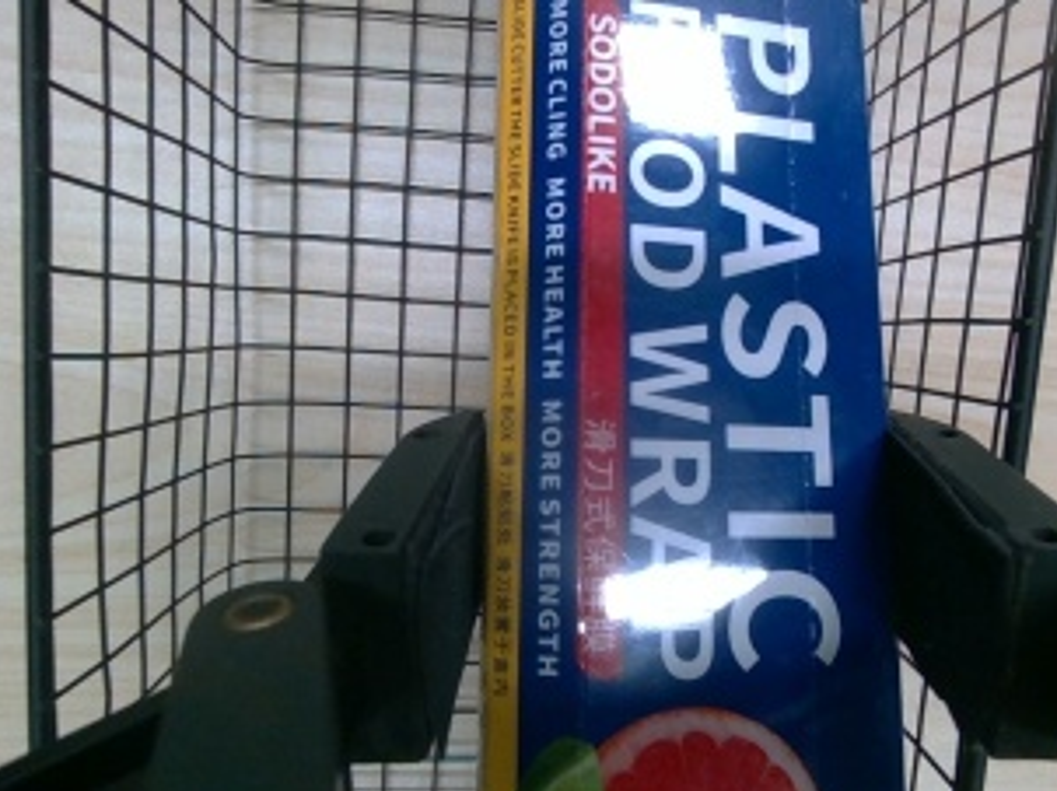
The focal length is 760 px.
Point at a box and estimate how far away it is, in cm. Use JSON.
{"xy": [691, 659], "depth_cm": 7.8}
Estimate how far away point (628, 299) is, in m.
0.085
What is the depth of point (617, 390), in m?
0.083
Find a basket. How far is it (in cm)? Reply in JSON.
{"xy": [257, 131], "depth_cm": 17.3}
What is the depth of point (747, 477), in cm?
8.4
